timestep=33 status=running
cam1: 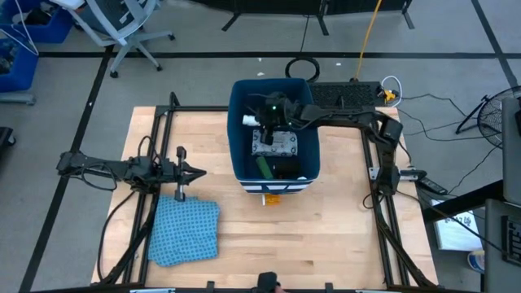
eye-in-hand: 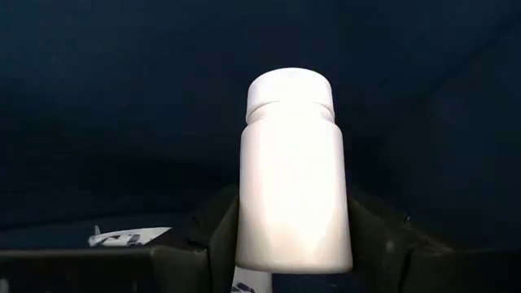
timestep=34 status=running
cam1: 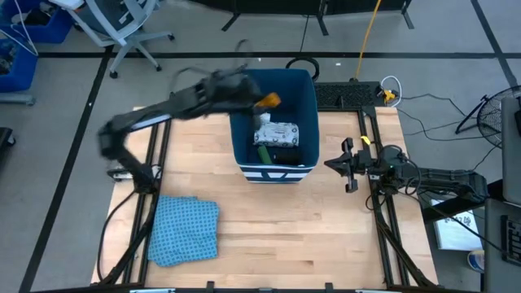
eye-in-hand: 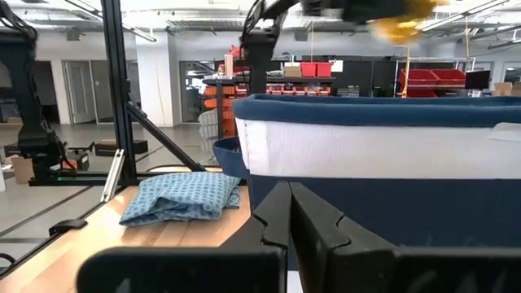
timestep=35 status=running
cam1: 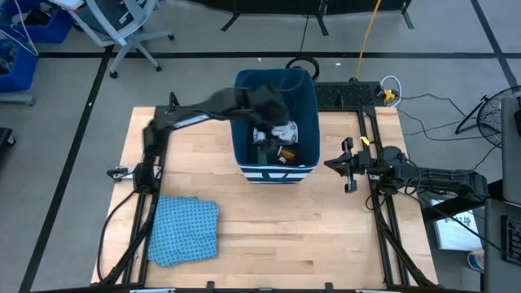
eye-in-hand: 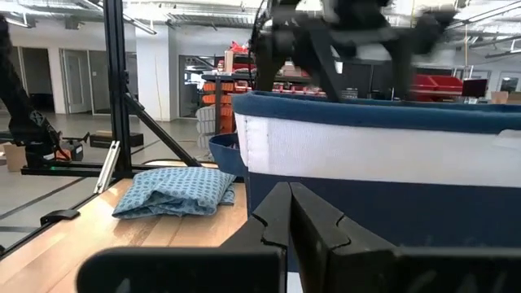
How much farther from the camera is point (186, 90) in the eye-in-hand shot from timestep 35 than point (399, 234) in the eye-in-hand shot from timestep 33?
4.963 meters

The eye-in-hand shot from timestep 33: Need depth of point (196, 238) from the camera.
approximately 0.063 meters

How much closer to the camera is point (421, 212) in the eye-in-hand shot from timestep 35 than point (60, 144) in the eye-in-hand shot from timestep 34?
0.612 meters

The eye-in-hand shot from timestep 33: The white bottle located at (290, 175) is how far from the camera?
approximately 0.086 meters

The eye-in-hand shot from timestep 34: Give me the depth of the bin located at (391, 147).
approximately 0.135 meters

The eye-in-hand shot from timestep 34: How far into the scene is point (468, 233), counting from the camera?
approximately 0.149 meters

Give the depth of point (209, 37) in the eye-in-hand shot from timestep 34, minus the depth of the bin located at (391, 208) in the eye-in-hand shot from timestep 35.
4.717 meters

